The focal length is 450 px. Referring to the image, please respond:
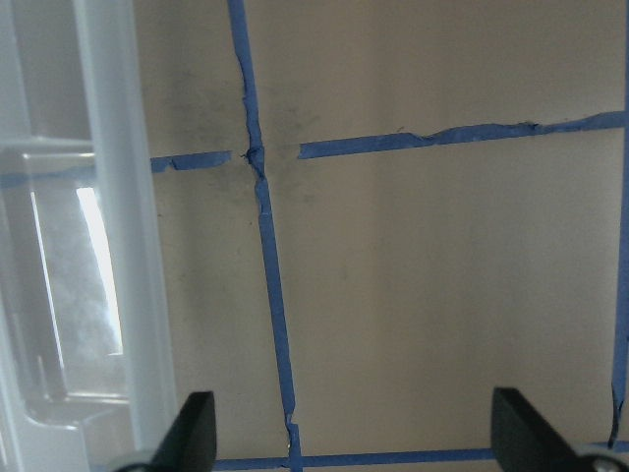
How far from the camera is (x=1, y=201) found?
0.321 m

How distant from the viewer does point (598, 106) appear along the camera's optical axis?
0.925 ft

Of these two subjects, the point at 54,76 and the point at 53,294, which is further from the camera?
the point at 53,294

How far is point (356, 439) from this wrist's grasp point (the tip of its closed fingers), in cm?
21.3

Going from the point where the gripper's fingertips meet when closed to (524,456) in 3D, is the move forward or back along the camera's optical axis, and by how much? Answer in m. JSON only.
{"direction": "back", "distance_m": 0.038}

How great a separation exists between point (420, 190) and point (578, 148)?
4.02 inches

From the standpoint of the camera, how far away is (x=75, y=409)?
35.8 centimetres

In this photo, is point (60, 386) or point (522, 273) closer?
point (522, 273)

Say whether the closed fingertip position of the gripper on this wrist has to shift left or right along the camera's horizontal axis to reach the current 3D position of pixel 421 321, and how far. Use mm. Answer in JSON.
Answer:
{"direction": "right", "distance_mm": 61}

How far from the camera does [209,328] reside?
1.099ft

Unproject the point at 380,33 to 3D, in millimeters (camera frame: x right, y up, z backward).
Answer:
(37, 123, -280)

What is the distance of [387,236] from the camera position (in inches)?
12.20

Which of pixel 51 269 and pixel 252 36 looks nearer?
pixel 252 36

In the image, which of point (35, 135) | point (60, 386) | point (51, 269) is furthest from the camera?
point (60, 386)

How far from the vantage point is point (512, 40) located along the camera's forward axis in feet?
0.907

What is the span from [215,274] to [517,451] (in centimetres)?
23.9

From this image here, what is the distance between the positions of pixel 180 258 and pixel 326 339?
4.74 inches

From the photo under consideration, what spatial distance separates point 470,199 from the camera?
0.300 meters

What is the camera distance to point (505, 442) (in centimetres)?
13.5

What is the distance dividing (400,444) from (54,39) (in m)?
0.375

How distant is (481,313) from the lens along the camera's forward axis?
31.8cm

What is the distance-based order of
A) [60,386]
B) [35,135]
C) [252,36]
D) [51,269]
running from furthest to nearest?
[60,386] > [51,269] > [35,135] > [252,36]

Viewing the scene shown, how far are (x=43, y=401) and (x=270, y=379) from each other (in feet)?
0.598

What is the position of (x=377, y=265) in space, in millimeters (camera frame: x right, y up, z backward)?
(40, -23, -315)

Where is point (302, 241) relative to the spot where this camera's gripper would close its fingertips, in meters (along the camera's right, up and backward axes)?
(-0.023, 0.054, -0.155)

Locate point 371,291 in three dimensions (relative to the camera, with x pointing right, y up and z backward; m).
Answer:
(0.036, -0.041, -0.320)

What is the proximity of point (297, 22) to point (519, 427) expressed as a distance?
0.252m
